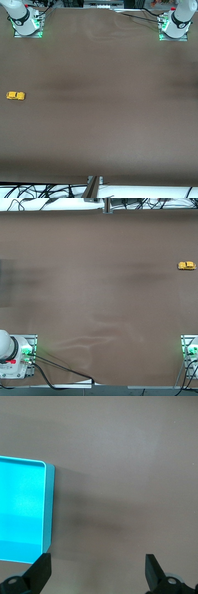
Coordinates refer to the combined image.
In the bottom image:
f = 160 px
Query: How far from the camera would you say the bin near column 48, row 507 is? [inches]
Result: It's about 21.0 inches away.
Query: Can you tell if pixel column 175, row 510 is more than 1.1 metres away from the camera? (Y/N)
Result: N
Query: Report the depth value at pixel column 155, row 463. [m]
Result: I'd say 0.531 metres.
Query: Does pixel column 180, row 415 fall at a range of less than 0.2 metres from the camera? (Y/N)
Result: N
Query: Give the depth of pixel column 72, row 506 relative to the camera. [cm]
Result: Maybe 57.7 centimetres.
